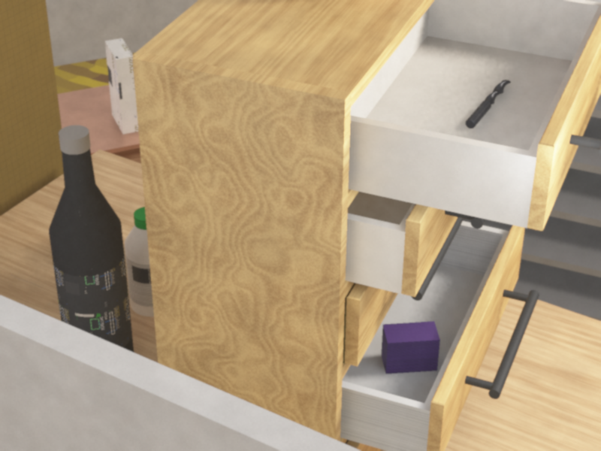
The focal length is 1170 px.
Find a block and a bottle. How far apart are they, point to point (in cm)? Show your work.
Block: at (410, 347), depth ≈ 114.8 cm
Bottle: at (89, 249), depth ≈ 120.7 cm
Offset in the image plane ≈ 33.9 cm
Depth offset = 120.7 - 114.8 = 5.9 cm
Distance = √(offset in the image plane² + depth offset²) = √(33.9² + 5.9²) = 34.4 cm
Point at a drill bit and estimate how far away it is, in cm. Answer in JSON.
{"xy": [485, 105], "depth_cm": 103.4}
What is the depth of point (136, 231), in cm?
136.2
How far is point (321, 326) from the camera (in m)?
1.000
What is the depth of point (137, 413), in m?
0.603
